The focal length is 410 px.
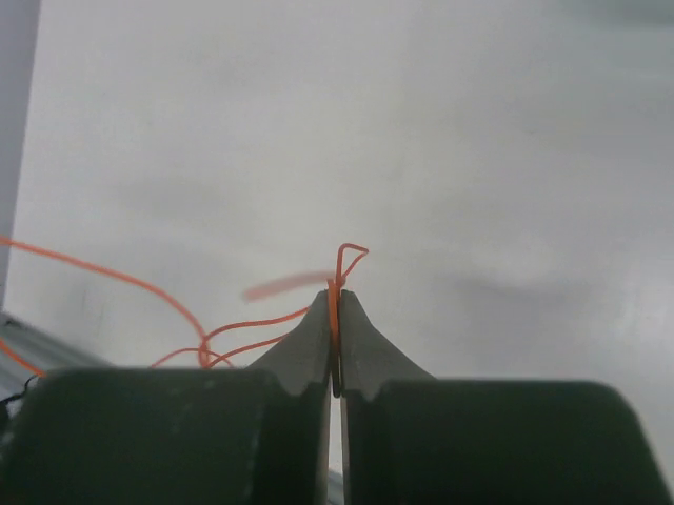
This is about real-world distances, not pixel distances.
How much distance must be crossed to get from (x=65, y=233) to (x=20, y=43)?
13.50 inches

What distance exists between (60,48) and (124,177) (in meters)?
0.263

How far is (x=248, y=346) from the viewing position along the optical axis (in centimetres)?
36.0

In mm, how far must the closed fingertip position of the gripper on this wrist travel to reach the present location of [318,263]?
183

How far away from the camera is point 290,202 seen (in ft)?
1.148

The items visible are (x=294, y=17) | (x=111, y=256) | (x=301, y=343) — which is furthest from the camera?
(x=111, y=256)

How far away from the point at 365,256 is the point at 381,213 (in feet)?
0.113

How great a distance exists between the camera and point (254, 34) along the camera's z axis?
38.5 centimetres

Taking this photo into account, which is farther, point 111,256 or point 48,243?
point 48,243

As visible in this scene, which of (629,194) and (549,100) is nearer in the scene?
(629,194)

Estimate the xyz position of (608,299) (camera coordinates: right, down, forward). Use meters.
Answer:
(0.154, 0.025, 0.234)

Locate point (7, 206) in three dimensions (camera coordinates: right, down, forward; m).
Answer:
(-0.508, -0.074, 0.620)

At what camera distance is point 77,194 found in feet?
1.679

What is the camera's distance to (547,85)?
25.7 centimetres

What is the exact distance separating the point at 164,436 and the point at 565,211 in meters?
0.266

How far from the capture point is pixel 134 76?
0.474 meters

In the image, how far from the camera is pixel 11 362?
1.810ft

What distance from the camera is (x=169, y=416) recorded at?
0.105 ft

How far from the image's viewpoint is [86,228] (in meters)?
0.496

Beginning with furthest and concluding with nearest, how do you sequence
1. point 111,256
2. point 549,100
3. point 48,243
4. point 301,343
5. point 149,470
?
point 48,243 > point 111,256 > point 549,100 > point 301,343 > point 149,470

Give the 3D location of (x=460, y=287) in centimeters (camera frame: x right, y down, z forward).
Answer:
(8.1, 2.2, 27.5)

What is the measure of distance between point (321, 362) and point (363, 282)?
0.226 m

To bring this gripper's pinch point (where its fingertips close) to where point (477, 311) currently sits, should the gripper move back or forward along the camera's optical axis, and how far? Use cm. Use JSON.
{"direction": "forward", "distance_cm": 11.9}

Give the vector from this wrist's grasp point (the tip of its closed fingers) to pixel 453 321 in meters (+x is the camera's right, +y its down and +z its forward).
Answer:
(0.078, 0.027, 0.127)

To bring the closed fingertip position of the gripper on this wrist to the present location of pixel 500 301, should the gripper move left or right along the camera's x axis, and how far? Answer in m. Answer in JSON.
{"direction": "right", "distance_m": 0.104}

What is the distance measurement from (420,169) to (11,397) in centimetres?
56.5

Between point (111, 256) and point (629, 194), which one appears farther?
point (111, 256)
